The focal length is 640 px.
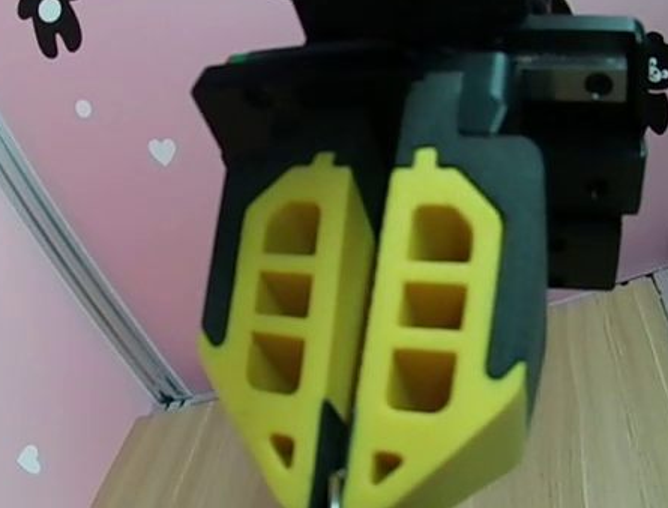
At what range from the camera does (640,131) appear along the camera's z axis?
123 mm

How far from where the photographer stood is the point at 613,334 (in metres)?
0.55

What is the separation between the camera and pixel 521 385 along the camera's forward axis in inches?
3.50

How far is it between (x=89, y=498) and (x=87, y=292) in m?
0.29

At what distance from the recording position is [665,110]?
571 mm

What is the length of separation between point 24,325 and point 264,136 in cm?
72.7

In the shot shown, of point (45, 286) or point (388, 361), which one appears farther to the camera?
point (45, 286)

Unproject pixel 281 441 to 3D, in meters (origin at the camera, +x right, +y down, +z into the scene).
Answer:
(-0.008, 0.030, 0.099)

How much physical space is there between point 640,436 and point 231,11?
563mm

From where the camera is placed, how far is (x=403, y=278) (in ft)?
0.33

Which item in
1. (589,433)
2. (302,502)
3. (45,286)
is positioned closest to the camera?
(302,502)

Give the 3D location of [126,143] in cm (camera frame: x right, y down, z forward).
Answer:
(-25.2, -13.5, 73.3)

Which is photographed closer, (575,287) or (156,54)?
(575,287)

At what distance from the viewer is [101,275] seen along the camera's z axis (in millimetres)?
841

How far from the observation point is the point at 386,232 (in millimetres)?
104

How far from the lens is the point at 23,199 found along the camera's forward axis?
78.1cm

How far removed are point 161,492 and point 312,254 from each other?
657 millimetres

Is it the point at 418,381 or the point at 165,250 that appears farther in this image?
the point at 165,250

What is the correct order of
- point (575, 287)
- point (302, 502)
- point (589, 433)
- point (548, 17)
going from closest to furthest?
1. point (302, 502)
2. point (548, 17)
3. point (575, 287)
4. point (589, 433)

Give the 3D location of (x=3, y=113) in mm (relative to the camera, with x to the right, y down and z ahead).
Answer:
(-445, -190, 747)

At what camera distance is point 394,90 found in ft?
0.39

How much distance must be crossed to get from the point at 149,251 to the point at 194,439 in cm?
25.0
